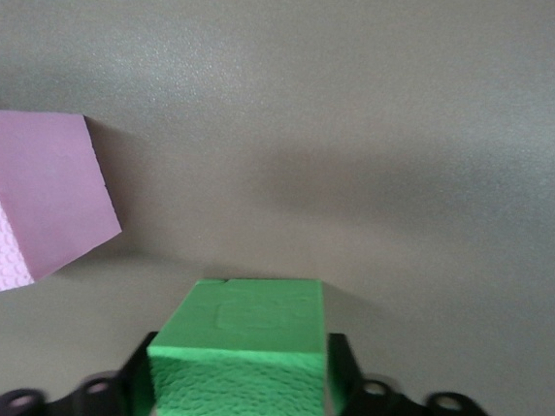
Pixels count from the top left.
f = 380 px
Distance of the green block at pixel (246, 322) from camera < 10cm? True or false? False
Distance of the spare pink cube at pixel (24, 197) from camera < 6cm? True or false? False
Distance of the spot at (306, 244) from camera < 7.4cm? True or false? False
